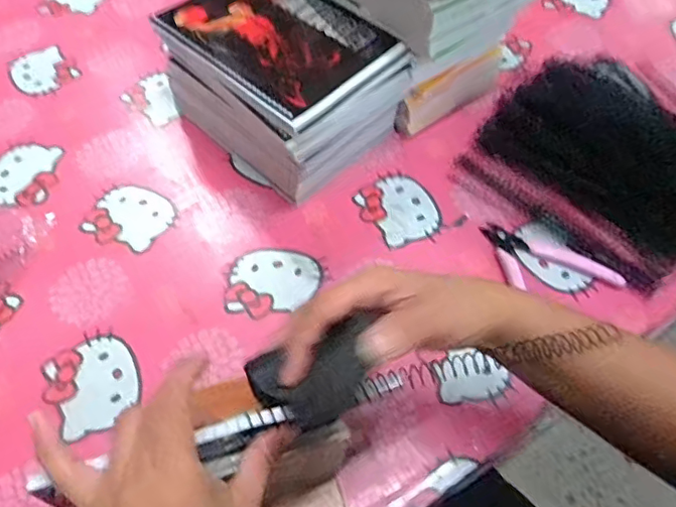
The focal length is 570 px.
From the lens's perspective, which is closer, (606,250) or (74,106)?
(606,250)

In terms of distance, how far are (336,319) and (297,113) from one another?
22.2 centimetres

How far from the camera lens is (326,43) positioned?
1.701ft

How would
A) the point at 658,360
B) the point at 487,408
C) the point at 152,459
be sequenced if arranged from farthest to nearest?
the point at 487,408 > the point at 658,360 > the point at 152,459

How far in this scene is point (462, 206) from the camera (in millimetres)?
574

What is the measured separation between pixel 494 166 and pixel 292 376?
1.235 ft

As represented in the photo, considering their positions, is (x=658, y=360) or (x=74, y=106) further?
(x=74, y=106)

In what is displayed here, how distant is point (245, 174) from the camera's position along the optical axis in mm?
577

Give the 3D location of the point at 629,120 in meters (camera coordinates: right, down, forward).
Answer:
(0.283, -0.132, 0.576)

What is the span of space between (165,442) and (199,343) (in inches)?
8.85

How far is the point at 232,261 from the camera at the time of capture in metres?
0.526

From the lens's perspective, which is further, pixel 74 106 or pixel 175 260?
pixel 74 106

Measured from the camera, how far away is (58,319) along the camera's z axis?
0.485 meters

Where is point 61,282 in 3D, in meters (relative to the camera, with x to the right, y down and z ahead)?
(-0.252, 0.026, 0.502)

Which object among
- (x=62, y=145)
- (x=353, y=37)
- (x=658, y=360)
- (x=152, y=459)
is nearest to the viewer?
(x=152, y=459)

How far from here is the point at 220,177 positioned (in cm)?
57.3

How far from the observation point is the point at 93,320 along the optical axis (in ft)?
1.595

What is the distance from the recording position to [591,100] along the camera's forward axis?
580 mm

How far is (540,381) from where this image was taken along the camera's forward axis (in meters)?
0.363

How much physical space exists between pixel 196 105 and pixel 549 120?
36.2 cm

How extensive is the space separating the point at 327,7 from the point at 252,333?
12.64 inches

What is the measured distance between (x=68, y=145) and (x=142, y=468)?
1.441ft

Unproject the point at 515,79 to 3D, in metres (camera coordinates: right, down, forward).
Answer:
(0.189, -0.190, 0.620)
